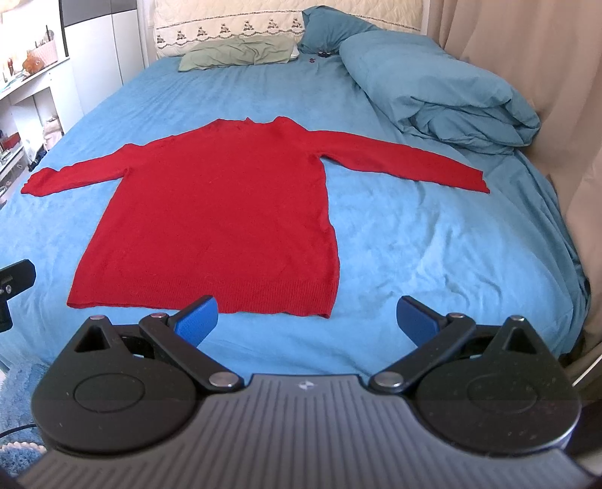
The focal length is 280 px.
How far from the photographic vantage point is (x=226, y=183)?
56.6 cm

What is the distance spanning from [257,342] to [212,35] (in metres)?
1.856

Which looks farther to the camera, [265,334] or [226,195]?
[226,195]

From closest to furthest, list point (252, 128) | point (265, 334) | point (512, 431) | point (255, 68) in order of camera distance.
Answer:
point (512, 431), point (265, 334), point (252, 128), point (255, 68)

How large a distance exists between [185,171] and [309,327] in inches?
17.82

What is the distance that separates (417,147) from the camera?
26.33 inches

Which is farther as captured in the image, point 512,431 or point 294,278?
point 294,278

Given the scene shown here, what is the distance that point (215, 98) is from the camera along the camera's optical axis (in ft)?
3.118

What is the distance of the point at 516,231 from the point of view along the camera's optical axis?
0.501 m

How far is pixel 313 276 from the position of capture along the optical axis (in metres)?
0.432

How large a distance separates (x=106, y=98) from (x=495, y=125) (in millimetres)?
1803

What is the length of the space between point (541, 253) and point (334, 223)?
1.496 ft

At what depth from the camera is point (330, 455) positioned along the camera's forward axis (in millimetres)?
40

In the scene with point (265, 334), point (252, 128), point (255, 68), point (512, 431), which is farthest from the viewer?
point (255, 68)

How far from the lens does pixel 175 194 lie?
53.8 cm

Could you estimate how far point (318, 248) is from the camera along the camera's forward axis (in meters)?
0.472

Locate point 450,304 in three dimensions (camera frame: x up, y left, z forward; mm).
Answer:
(-90, -209, 397)

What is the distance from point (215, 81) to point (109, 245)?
1.017 meters

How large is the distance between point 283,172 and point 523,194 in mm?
628

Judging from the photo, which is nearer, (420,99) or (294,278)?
(294,278)

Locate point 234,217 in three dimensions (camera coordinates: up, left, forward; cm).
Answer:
(5.2, 14.5, 50.3)

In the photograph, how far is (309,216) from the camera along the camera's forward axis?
0.514 m

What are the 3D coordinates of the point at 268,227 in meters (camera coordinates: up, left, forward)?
(0.032, 0.080, 0.494)
